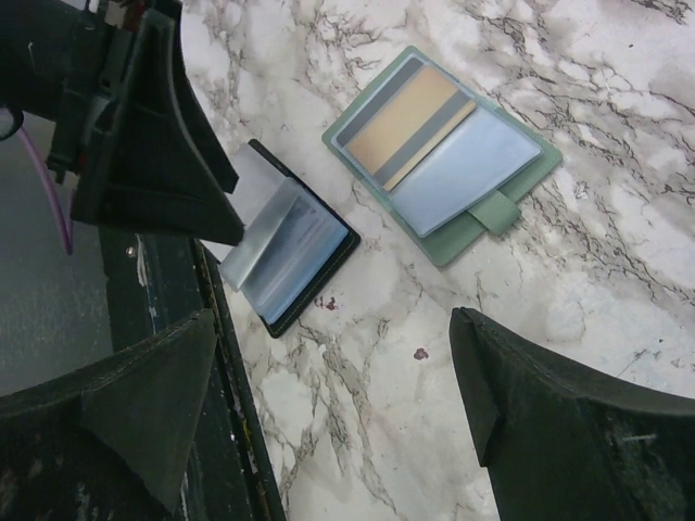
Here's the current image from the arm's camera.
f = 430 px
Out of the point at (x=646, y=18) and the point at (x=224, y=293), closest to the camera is the point at (x=646, y=18).
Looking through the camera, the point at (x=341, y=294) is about 0.319 m away.
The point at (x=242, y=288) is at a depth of 0.347 m.
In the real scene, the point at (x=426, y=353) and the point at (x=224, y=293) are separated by 0.197 m, point to point.
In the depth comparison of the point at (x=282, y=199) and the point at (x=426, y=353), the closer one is the point at (x=426, y=353).
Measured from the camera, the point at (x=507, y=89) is 0.296 m away.
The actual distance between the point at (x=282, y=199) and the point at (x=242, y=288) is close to 0.080 m.
